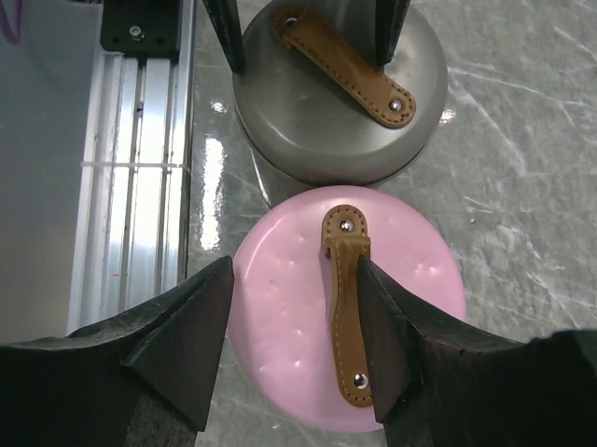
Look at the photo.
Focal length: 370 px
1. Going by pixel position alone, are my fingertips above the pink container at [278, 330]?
Yes.
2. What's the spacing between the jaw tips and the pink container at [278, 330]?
2.7 cm.
